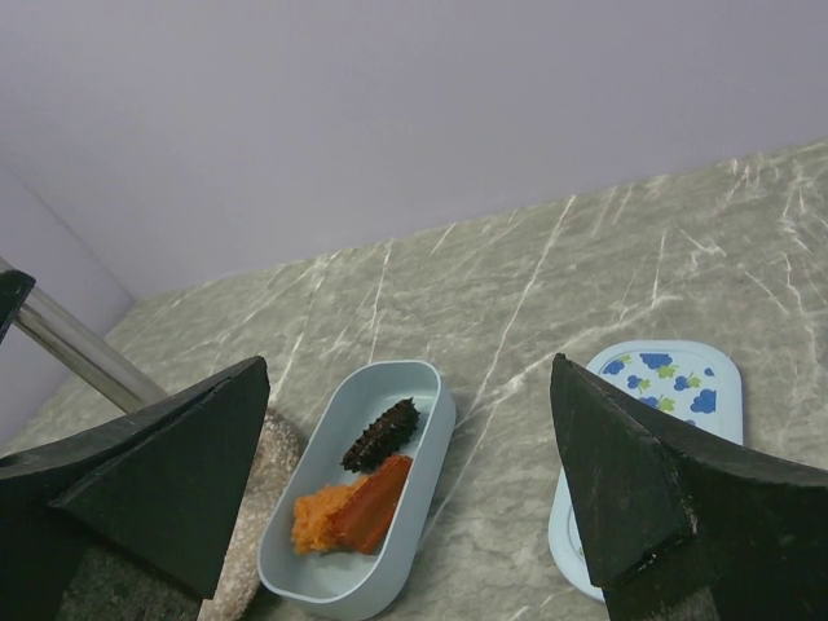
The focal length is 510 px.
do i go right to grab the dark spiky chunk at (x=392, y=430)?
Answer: No
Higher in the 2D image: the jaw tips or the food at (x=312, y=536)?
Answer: The jaw tips are higher in the 2D image.
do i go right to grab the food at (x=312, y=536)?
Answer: No
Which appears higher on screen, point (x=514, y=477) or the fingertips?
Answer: In the camera image, the fingertips appear higher than point (x=514, y=477).
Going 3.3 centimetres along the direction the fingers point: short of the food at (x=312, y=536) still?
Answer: No
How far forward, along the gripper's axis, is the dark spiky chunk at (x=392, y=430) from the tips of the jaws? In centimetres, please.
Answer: 9.9 centimetres more.
